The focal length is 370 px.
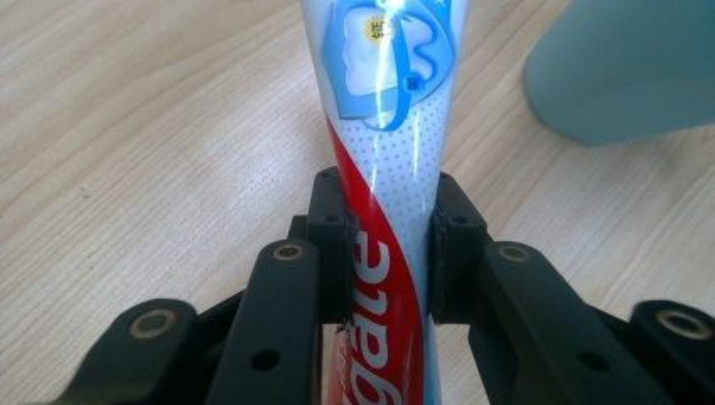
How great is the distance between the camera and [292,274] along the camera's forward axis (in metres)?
0.069

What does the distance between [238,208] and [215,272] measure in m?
0.032

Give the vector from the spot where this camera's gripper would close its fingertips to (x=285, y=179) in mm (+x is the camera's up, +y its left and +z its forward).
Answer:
(13, 45, 69)

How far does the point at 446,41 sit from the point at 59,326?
0.195 metres

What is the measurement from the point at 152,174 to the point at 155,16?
3.16 inches

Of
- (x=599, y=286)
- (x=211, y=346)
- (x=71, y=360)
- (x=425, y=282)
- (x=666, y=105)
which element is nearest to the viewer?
(x=211, y=346)

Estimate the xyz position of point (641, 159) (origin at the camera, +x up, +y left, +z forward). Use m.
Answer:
(0.025, -0.161, 0.205)

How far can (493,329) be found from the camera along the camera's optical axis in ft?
0.238

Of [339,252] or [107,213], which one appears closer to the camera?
[339,252]

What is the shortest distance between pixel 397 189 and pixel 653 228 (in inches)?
7.76

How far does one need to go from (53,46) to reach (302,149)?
128mm

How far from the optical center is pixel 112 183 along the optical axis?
171 mm

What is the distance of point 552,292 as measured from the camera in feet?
0.209

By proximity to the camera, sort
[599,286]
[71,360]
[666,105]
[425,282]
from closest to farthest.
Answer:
1. [425,282]
2. [666,105]
3. [71,360]
4. [599,286]

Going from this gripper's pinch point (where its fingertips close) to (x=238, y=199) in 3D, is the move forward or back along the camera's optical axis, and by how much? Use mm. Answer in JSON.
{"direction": "forward", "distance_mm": 65}

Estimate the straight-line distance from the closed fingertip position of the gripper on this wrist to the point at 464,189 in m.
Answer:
0.092

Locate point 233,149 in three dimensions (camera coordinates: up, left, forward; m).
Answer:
(0.026, 0.061, 0.179)

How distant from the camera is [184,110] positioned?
0.585 feet

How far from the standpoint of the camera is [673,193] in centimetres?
20.6

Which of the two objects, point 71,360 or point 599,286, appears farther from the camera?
point 599,286

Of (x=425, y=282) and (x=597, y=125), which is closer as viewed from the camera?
(x=425, y=282)

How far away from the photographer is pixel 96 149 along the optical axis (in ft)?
0.562

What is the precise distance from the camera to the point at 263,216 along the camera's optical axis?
0.178 meters

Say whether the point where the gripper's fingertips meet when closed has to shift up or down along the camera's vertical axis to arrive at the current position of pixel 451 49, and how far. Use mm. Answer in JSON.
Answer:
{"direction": "up", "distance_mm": 35}

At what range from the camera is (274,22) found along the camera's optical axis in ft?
0.618

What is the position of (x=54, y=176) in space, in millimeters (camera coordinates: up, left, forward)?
(12, 140, 168)

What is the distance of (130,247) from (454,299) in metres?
0.153
